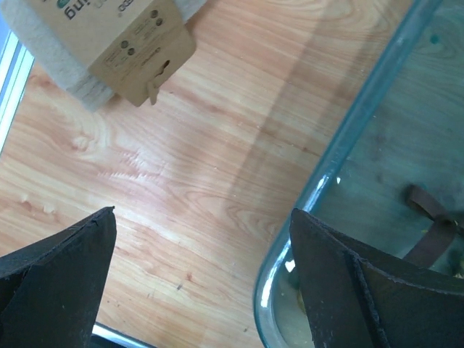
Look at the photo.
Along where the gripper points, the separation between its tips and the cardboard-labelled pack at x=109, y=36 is 12.2 centimeters.
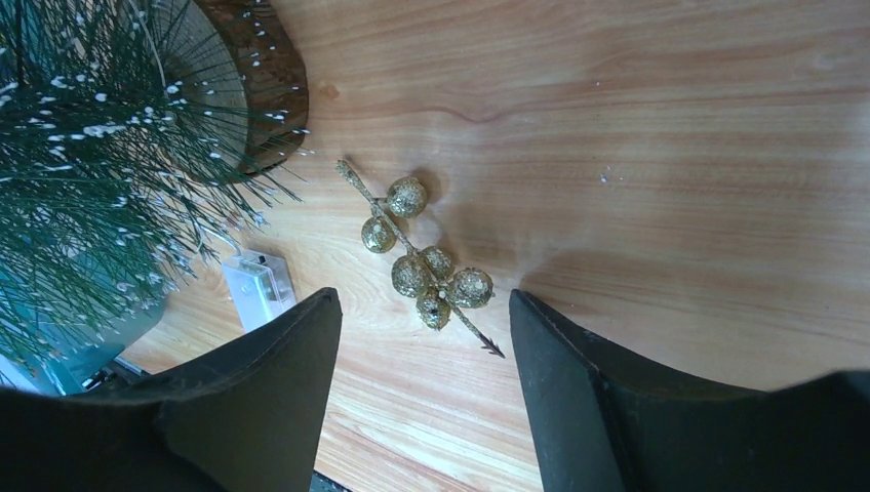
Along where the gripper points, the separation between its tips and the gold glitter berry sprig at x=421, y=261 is 1.0 centimeters.
